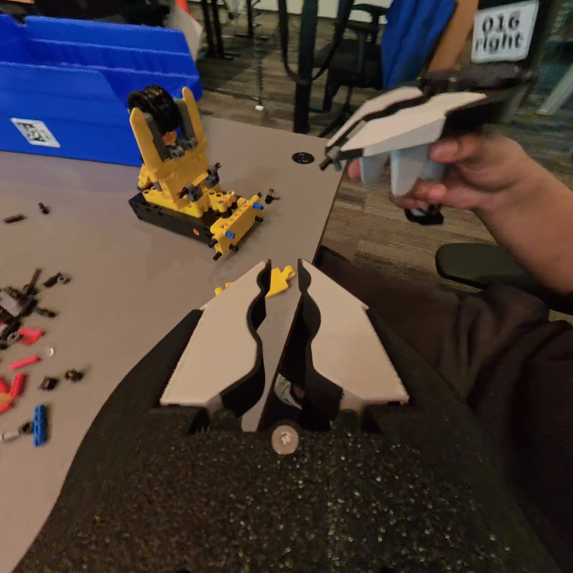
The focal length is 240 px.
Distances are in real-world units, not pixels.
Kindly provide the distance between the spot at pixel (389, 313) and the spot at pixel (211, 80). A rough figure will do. 349 centimeters or so.
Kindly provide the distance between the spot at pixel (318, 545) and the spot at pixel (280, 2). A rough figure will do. 158 centimeters or so.
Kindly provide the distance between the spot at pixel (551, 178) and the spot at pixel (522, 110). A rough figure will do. 374 centimeters or so.
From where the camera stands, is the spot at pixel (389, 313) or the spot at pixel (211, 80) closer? The spot at pixel (389, 313) is the nearer one.
